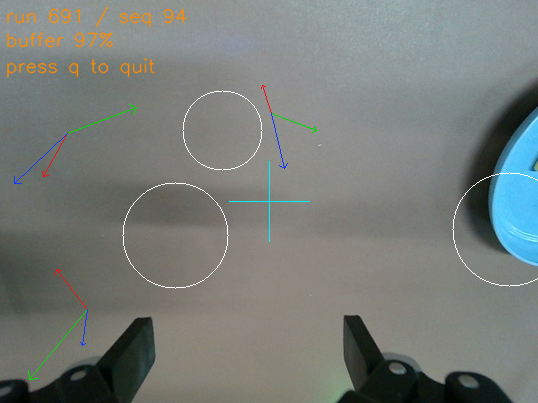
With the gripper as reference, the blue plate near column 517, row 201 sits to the right.
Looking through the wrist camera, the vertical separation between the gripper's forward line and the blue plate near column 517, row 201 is 44 mm up.
